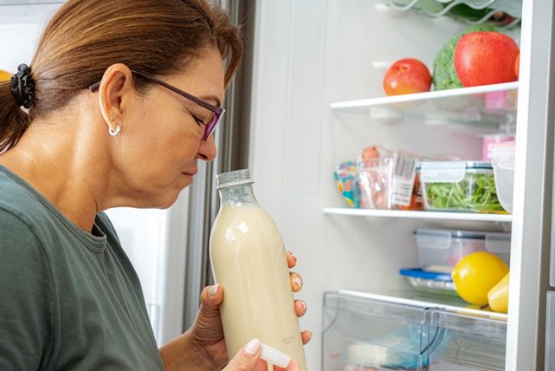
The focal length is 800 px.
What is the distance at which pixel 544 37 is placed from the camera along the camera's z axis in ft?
3.83

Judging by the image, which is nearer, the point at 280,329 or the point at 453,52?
the point at 280,329

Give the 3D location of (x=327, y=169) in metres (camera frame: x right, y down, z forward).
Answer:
(0.11, -0.04, 1.78)

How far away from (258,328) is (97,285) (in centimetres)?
23

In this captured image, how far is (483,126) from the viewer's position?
189 cm

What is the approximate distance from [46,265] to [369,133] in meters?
1.19

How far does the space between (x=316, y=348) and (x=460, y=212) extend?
0.46 metres

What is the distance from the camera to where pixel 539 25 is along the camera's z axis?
3.85ft

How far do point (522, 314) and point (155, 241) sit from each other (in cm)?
78

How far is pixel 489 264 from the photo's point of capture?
58.6 inches

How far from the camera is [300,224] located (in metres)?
1.73

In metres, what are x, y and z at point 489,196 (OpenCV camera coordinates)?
(0.39, 0.02, 1.46)

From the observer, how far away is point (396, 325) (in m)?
1.57

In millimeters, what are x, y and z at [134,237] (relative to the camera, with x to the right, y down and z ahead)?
(-296, 109, 1662)

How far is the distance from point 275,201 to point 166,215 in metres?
0.24

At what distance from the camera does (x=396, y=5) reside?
1.83 m

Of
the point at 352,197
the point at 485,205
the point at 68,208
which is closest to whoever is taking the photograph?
the point at 68,208

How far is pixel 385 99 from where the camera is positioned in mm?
1642

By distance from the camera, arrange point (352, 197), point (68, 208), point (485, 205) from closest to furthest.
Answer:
point (68, 208) < point (485, 205) < point (352, 197)

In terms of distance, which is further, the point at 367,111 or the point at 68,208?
the point at 367,111

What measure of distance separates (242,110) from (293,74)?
5.9 inches

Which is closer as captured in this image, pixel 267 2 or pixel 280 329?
pixel 280 329

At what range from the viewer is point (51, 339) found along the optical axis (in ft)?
2.51
